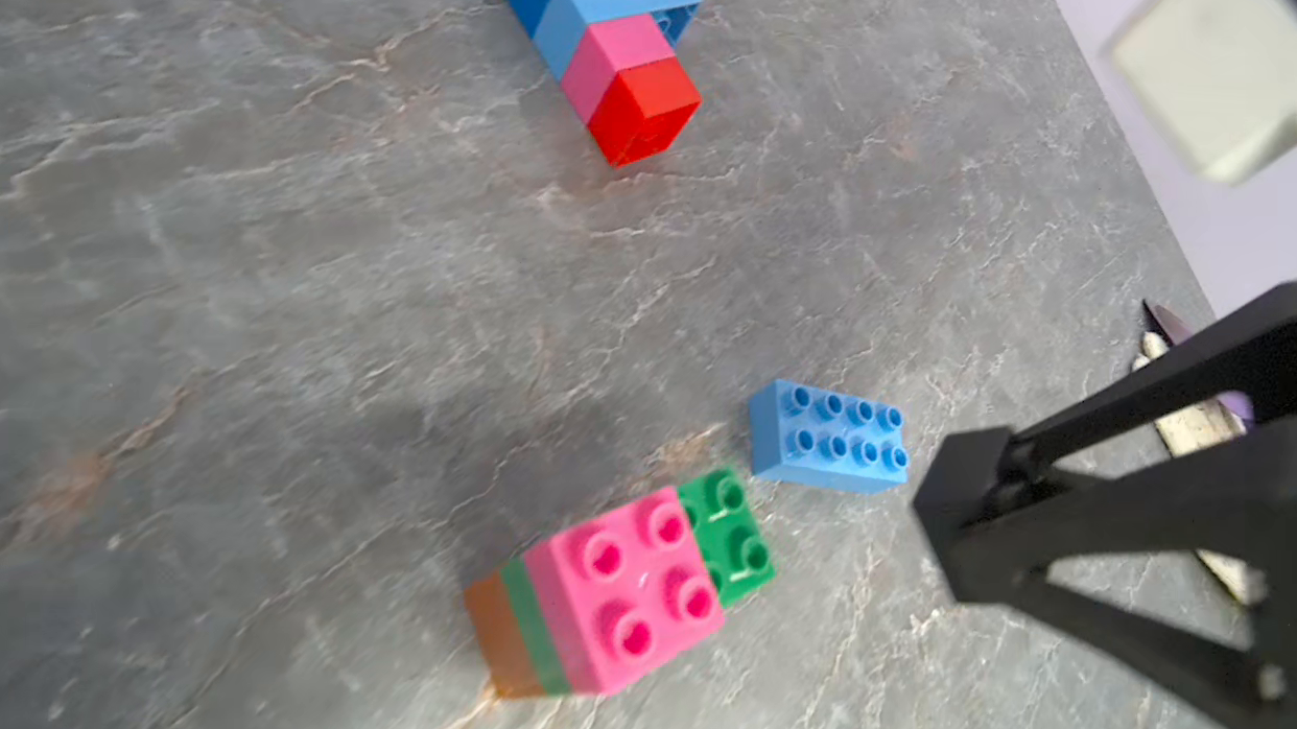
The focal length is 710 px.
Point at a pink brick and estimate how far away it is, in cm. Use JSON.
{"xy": [622, 580], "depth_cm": 14.8}
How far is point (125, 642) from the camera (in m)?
0.162
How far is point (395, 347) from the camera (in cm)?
21.6
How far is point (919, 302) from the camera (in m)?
0.363
